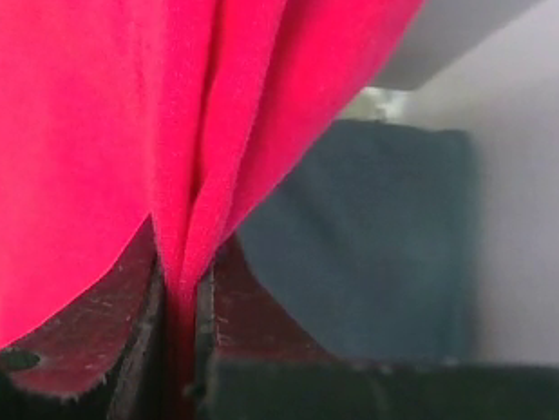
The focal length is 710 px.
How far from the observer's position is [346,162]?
38.6cm

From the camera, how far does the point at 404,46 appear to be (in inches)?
16.12

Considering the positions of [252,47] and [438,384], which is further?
[252,47]

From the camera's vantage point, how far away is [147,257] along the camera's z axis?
0.115 metres

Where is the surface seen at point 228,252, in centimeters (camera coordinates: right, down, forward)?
(-0.9, 0.7, 12.0)

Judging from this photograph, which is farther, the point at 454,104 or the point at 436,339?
the point at 454,104

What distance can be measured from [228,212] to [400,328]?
0.274 meters

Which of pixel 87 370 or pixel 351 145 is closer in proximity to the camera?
pixel 87 370

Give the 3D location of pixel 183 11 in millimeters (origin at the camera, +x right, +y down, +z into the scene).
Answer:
(-17, -34, 119)

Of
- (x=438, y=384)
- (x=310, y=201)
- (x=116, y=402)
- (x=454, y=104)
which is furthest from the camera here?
(x=454, y=104)

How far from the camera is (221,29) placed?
12.0cm

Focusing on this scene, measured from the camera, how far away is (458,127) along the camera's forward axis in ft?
1.404

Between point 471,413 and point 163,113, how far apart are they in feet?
0.296

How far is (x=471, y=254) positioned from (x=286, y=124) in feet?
0.988

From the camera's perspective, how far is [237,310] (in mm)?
94

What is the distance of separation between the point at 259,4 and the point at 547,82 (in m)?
0.270

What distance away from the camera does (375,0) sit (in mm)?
138

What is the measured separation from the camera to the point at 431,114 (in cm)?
45.8

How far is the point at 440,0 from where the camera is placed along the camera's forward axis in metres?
0.353

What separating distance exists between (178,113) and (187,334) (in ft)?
0.128

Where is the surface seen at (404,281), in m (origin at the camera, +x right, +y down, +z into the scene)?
(0.064, 0.037, 0.385)

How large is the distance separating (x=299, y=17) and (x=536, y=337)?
276 millimetres

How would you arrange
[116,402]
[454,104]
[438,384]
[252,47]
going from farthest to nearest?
[454,104] → [252,47] → [116,402] → [438,384]
